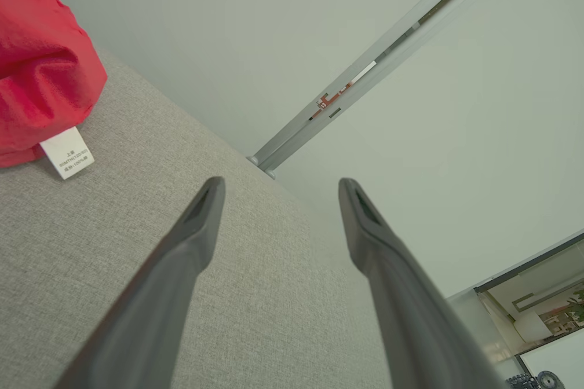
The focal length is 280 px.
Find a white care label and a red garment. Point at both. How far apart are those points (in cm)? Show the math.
White care label: at (65, 147), depth ~ 20.1 cm
Red garment: at (3, 72), depth ~ 17.4 cm
Offset across the image ~ 5.2 cm
Depth offset = 20.1 - 17.4 = 2.7 cm
Distance = sqrt(offset across the image**2 + depth offset**2) = sqrt(5.2**2 + 2.7**2) = 5.9 cm
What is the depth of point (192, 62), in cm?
65.7
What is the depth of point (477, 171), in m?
0.819
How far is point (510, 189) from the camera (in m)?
0.852
